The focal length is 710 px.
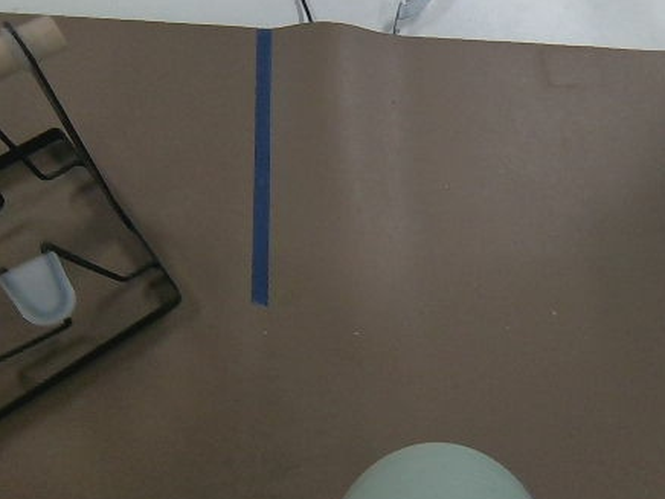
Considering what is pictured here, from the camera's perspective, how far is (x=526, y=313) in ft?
1.44

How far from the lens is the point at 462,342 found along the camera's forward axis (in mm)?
429

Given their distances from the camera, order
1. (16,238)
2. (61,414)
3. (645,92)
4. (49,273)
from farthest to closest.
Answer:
(645,92) > (16,238) > (61,414) > (49,273)

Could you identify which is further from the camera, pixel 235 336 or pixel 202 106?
pixel 202 106

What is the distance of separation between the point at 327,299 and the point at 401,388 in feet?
0.23

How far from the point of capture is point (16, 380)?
1.304ft

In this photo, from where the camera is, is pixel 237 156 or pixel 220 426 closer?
pixel 220 426

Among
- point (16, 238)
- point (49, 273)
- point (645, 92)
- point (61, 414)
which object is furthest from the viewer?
point (645, 92)

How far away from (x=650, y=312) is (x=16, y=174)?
40.3 cm

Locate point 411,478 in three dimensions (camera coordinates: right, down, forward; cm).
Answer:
(1.9, 5.7, 17.4)

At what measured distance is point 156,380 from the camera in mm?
406

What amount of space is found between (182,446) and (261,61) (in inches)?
9.87

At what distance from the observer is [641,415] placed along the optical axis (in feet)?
1.39

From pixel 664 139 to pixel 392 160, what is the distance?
0.654 ft

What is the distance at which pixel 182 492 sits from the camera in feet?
1.27

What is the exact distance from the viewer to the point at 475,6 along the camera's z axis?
64.0 cm

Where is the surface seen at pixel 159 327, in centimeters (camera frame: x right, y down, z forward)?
(-9.9, 4.5, 41.6)

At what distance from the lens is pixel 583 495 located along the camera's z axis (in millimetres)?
405

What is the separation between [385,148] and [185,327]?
6.73 inches

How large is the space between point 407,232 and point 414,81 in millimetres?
111

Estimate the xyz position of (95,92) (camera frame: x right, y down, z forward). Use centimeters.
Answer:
(-14.9, -9.9, 46.2)

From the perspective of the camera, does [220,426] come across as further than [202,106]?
No

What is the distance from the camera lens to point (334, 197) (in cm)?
45.3
